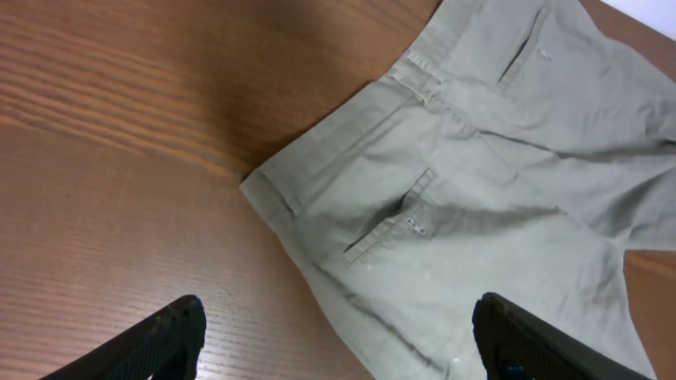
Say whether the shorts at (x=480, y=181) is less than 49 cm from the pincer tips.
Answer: Yes
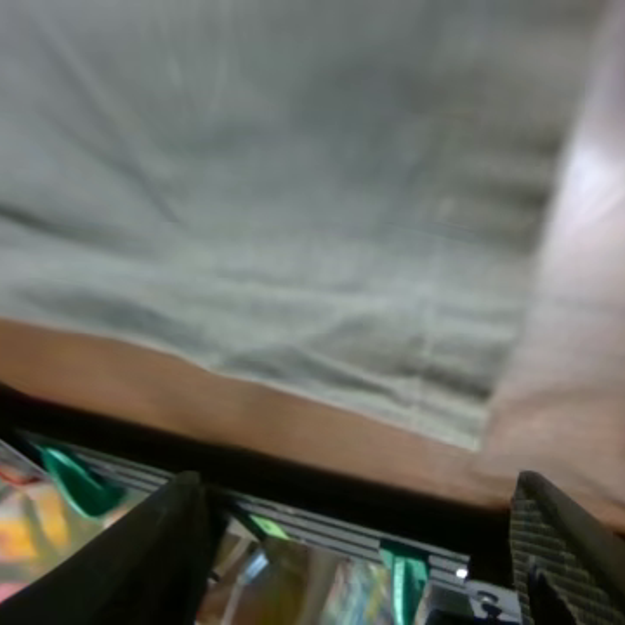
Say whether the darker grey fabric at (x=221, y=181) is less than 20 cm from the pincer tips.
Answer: Yes
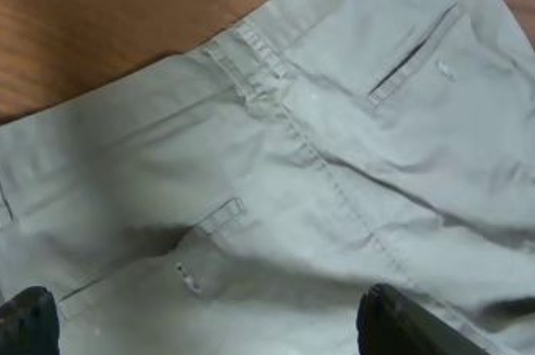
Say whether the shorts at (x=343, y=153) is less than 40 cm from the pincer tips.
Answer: Yes
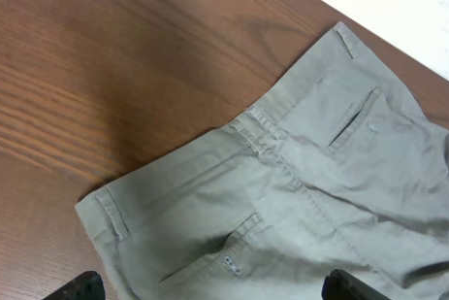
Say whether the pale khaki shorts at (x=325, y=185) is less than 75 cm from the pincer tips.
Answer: Yes
